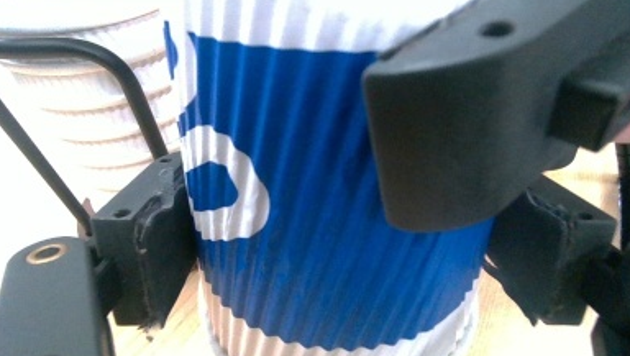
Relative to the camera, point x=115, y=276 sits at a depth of sixty-nine millimetres.
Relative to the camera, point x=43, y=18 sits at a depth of one hundred fifteen millimetres.
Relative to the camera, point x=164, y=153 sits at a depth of one hundred fifty-four millimetres.
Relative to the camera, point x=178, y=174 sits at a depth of eighty-seven millimetres.
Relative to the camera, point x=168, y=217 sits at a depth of seventy-five millimetres.
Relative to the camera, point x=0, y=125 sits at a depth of one hundred fifty millimetres.
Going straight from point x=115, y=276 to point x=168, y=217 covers fifteen millimetres.
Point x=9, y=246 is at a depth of two hundred fourteen millimetres.
